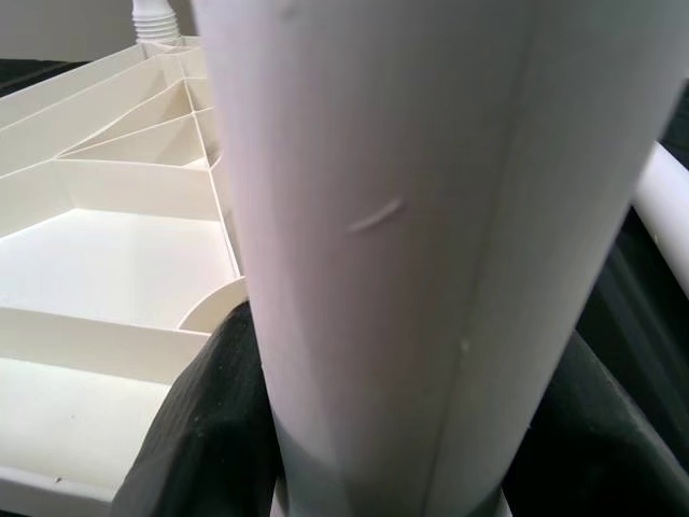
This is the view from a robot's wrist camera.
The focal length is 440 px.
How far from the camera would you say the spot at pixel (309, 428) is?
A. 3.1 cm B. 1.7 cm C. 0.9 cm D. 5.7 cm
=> D. 5.7 cm
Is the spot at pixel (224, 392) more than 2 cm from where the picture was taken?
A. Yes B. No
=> A. Yes
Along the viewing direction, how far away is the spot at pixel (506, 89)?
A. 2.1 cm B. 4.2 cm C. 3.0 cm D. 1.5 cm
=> B. 4.2 cm
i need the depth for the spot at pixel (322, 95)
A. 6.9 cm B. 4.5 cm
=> B. 4.5 cm
